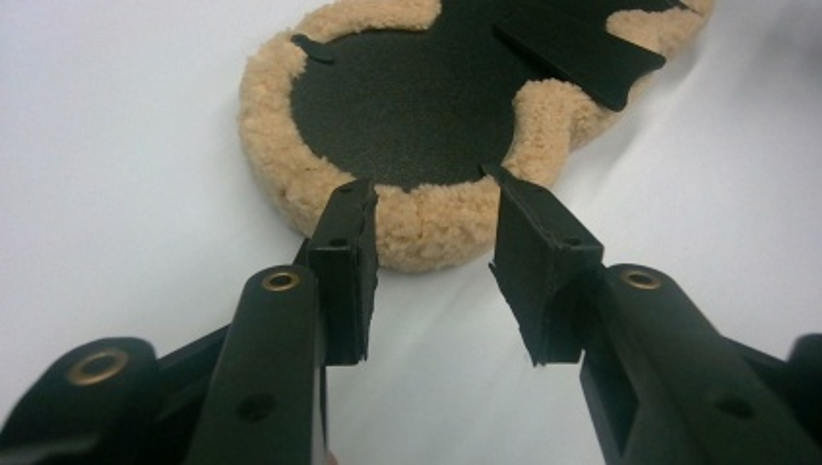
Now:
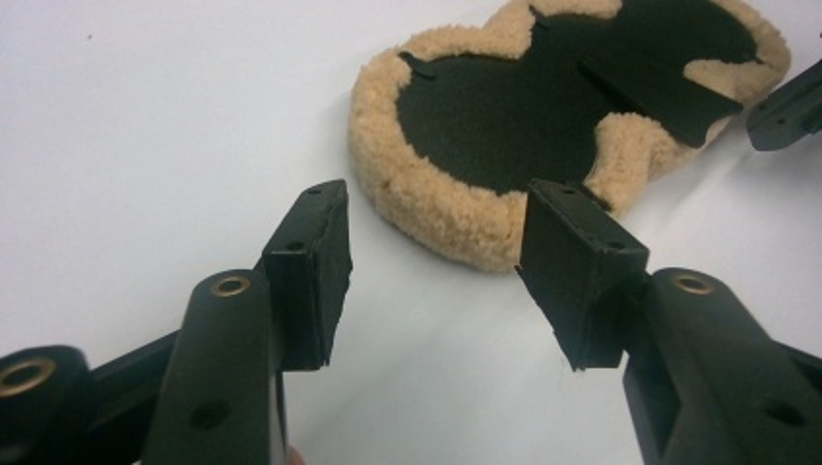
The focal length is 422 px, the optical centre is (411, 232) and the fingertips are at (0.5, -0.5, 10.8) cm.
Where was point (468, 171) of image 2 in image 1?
[373, 167]
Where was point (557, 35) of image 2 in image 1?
out of view
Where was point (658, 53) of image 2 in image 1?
[577, 7]
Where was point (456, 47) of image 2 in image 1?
[356, 23]
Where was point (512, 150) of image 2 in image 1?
[423, 135]
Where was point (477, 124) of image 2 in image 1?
[383, 111]
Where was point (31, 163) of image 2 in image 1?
out of view
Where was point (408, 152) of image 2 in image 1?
[303, 153]
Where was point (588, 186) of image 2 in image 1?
[506, 168]
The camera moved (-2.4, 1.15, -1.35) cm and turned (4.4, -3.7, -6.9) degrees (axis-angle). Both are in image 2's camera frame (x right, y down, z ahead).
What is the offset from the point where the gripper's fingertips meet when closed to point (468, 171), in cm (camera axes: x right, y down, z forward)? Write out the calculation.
In image 1: (373, 167)
Lens distortion: small
Without the rotation = (373, 167) rotated by (-4.4, 3.7, 6.9) degrees = (407, 198)
Parallax in x = 407 − 468 = -61 px
Pixels from centre = 407 − 411 = -4 px
Depth = (focal length × move right − pixels from centre × move ahead) / parallax = (422 × (-2.4) − (-4) × (-1.35)) / (-61) = (-1012.8 − 5.4) / (-61) = -1018.2 / (-61) = 16.7 cm
Right of the camera = (x − centre x) × depth / focal length = (468 − 411) × 16.7 / 422 = 2.3 cm
Down from the camera = (y − centre y) × depth / focal length = (171 − 232) × 16.7 / 422 = -2.4 cm
Offset = (right, down, depth) − fingertips = (2.3, -2.4, 16.7) − (0.5, -0.5, 10.8) = (1.8, -1.9, 5.9) cm
If I closed now, would that point be between the fingertips? no
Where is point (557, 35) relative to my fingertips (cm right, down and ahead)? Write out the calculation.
In image 1: out of view, so can't triangulate
Depth ≈ 22.9 cm
Right of the camera = (x − centre x) × depth / focal length = (557 − 411) × 22.9 / 422 = 7.9 cm
Down from the camera = (y − centre y) × depth / focal length = (35 − 232) × 22.9 / 422 = -10.7 cm
Offset = (right, down, depth) − fingertips = (7.9, -10.7, 22.9) − (0.5, -0.5, 10.8) = (7.4, -10.2, 12.1) cm
If I closed now, would that point be between the fingertips? no
